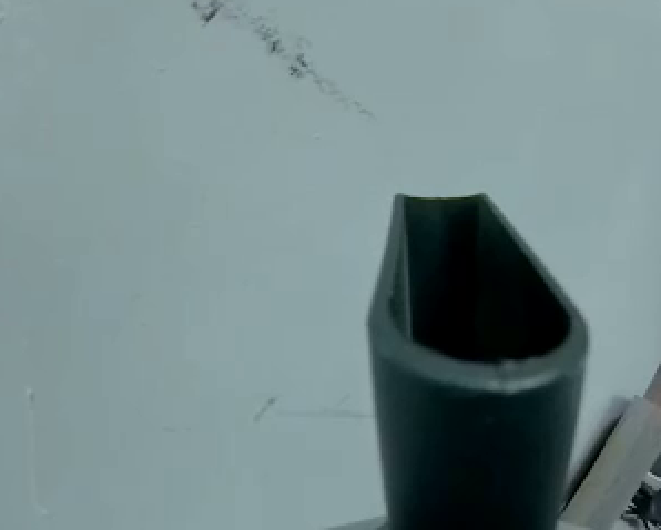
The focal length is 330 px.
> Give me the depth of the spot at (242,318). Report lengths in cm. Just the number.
15.7
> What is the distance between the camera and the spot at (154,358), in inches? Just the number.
5.5
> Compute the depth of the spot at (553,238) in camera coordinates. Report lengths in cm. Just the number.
26.5
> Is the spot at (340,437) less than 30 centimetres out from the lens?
yes
